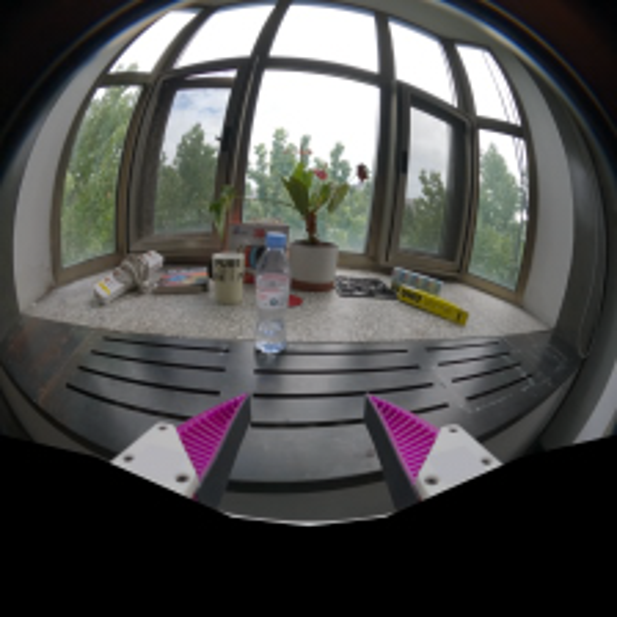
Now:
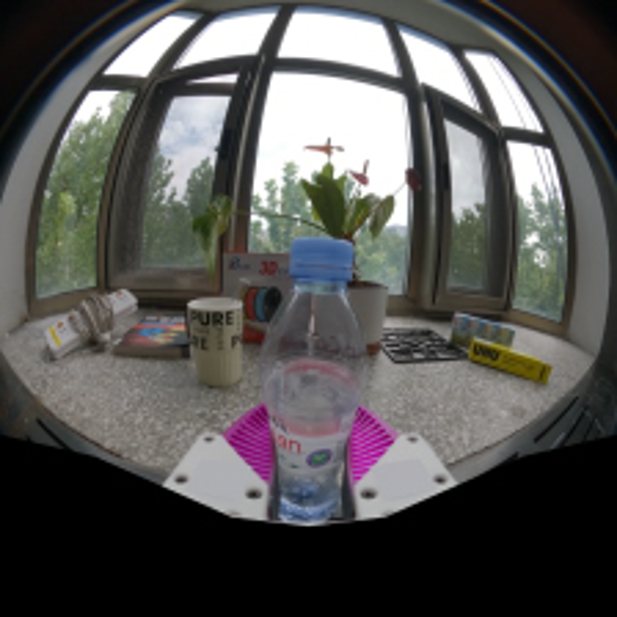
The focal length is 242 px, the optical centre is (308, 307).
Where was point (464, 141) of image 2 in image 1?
[433, 128]
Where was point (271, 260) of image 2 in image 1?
[260, 228]
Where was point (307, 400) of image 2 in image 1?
[270, 274]
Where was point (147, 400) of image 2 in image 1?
[187, 313]
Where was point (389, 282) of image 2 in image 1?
[353, 243]
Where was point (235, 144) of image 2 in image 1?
[233, 138]
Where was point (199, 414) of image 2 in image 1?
[220, 315]
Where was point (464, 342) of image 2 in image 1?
[400, 289]
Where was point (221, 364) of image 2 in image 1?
[232, 290]
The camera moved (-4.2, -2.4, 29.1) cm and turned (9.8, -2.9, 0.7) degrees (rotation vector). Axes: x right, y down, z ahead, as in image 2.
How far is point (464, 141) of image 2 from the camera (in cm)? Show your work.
Same point in image 1: (433, 128)
Lens distortion: too large to triangulate
Depth ≈ 76.0 cm
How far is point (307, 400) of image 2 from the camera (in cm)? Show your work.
Same point in image 1: (270, 274)
Lens distortion: small
With the camera's turn undone = (270, 274) rotated by (-9.8, 2.9, -0.7) degrees = (283, 316)
Disparity in y = 316 - 400 = -84 px
Pixels from centre = 316 - 307 = 9 px
Depth = (focal length * move down - pixels from centre * move ahead) / disparity = (242 * (-2.4) - 9 * 29.1) / (-84) = (-580.8 - 261.9) / (-84) = -842.7 / (-84) = 10.0 cm
